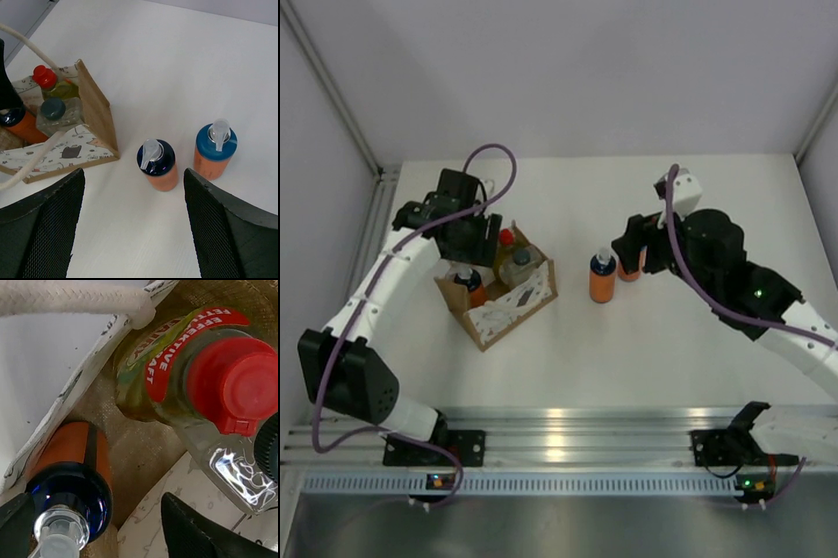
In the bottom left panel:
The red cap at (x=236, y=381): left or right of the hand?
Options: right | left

right

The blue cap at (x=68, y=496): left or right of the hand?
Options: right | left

left

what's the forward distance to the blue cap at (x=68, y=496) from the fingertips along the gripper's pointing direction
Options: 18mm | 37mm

18mm

